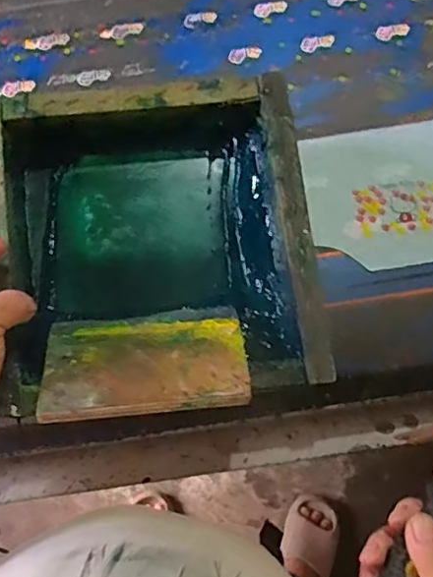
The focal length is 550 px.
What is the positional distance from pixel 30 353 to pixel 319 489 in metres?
1.128

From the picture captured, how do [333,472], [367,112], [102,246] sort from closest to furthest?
1. [102,246]
2. [367,112]
3. [333,472]

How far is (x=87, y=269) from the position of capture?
457mm

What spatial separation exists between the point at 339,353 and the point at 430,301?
9.6 cm

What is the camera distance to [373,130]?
539 mm

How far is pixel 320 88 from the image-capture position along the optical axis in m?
0.554

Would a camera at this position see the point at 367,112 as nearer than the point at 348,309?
No

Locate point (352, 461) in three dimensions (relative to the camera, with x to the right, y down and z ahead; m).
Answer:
(0.344, 0.438, 1.382)

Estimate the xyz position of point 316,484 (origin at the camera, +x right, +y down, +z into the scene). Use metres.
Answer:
(0.252, 0.495, 1.376)

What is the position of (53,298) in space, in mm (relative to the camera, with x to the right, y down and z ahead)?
(-134, 8, 447)

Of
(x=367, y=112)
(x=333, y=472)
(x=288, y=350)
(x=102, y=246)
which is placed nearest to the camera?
(x=288, y=350)

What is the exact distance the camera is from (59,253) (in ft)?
1.498

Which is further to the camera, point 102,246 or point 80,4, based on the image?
point 80,4

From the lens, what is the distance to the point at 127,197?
476 mm

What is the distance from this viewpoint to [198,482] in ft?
4.408

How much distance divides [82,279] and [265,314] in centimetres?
15.4

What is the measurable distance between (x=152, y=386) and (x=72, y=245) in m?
0.158

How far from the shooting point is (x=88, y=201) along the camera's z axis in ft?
1.549

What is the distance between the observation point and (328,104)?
21.53 inches

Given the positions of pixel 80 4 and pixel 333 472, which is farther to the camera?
pixel 333 472

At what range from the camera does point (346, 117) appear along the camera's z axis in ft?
1.783

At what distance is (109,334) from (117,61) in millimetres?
311

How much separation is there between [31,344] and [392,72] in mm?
429
